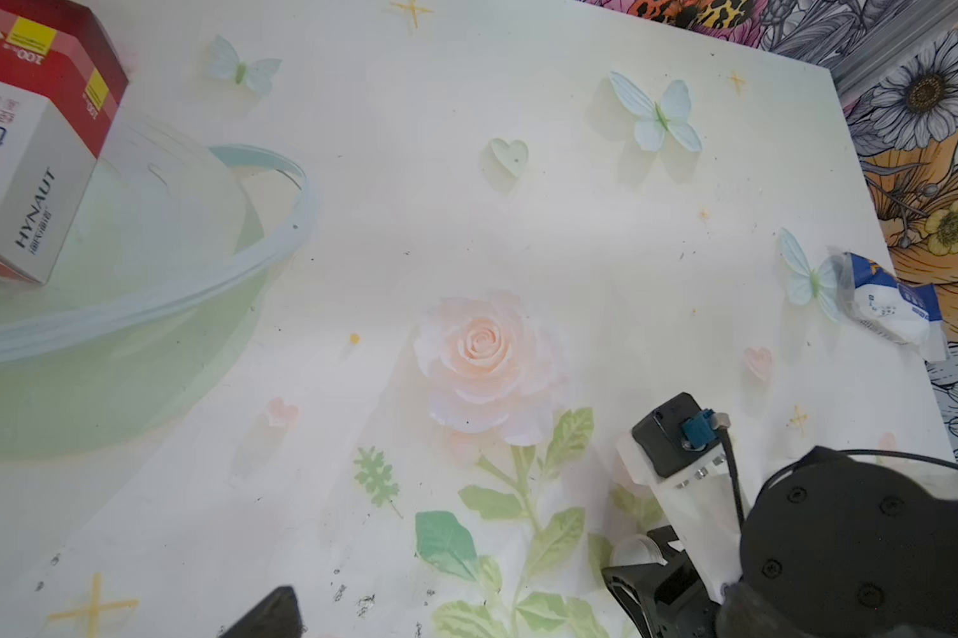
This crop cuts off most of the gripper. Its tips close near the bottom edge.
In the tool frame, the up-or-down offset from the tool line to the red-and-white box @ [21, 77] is 11.2 cm up.
